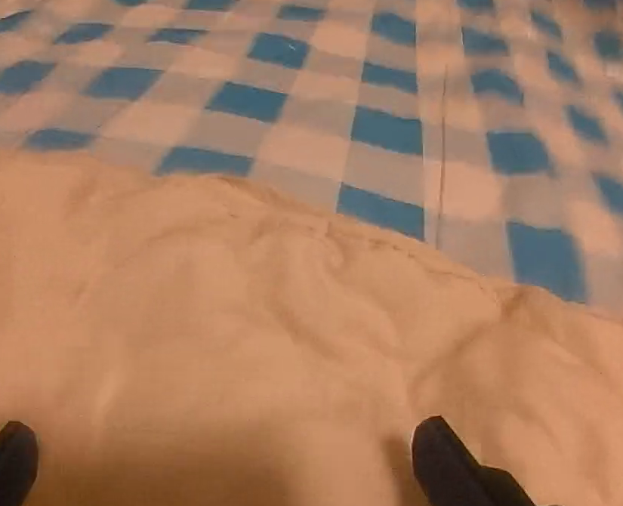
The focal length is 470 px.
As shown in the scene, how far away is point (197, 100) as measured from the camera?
330mm

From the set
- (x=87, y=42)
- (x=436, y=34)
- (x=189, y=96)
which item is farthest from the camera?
(x=436, y=34)

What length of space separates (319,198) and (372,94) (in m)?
0.154

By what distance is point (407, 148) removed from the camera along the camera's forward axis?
33.1cm

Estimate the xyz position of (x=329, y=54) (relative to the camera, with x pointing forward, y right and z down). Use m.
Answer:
(0.425, 0.024, -0.192)

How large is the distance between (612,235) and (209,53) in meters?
0.365

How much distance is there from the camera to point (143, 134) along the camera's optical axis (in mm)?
291

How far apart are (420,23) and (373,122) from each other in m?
0.247

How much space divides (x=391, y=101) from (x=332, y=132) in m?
0.083

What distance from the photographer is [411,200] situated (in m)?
0.291

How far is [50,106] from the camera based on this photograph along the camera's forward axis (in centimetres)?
30.4

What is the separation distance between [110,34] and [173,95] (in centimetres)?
18.0

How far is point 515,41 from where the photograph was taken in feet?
1.571

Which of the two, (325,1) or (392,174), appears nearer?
(392,174)

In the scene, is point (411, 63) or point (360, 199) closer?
point (360, 199)

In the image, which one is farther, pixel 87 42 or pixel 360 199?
pixel 87 42

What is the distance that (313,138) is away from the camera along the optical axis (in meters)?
0.321

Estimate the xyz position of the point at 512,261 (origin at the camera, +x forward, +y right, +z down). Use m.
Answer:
(0.264, 0.123, 0.003)

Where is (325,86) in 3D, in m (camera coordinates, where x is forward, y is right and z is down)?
(0.378, 0.015, -0.141)

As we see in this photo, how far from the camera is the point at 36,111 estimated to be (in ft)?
0.980

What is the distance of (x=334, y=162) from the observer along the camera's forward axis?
1.003 ft

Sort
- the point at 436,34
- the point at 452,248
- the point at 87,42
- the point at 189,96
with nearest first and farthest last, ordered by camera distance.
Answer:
1. the point at 452,248
2. the point at 189,96
3. the point at 87,42
4. the point at 436,34

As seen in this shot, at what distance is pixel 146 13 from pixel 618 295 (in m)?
0.541
